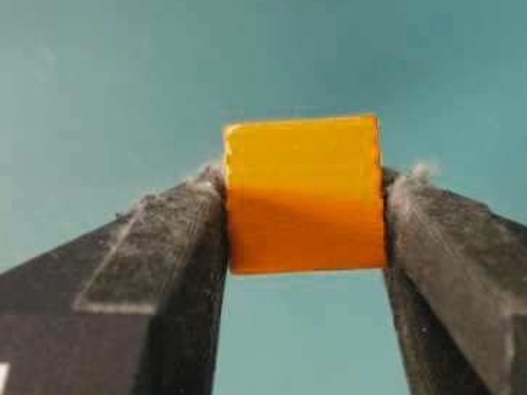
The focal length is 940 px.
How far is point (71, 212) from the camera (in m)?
0.246
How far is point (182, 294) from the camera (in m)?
0.104
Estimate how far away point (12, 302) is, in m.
0.091
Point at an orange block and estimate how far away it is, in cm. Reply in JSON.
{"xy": [304, 179], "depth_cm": 13.2}
